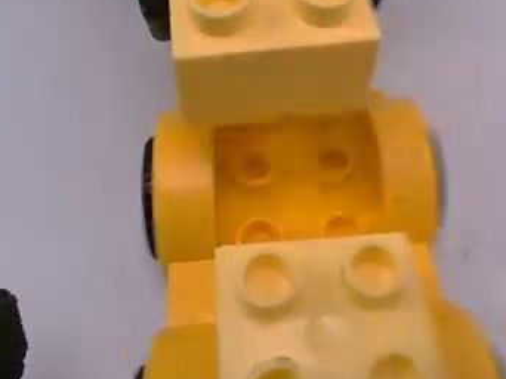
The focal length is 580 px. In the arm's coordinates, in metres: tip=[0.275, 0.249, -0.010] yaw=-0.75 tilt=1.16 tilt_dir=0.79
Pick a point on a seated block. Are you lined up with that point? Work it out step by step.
Seated block: pixel (324, 329)
Going straight down, the gripper lands at: (300, 318)
Error right in the image ~ 0.003 m
Error up in the image ~ -0.005 m
Image right, in the arm's axes = (cos(yaw), sin(yaw)) = (cos(-0.75), sin(-0.75)) = (0.732, -0.682)
Image up, in the arm's axes = (-sin(yaw), cos(yaw)) = (0.682, 0.732)
Move = error right * image right + error up * image up = 0.003 * (0.732, -0.682) + (-0.005) * (0.682, 0.732) = (-0.001, -0.006) m
New position = tip + move = (0.275, 0.249) + (-0.001, -0.006) = (0.274, 0.243) m
Distance to move = sqrt((-0.001)**2 + (-0.006)**2) = 0.006 m
Lined up (within 0.02 m)? 0.006 < 0.02, so yes
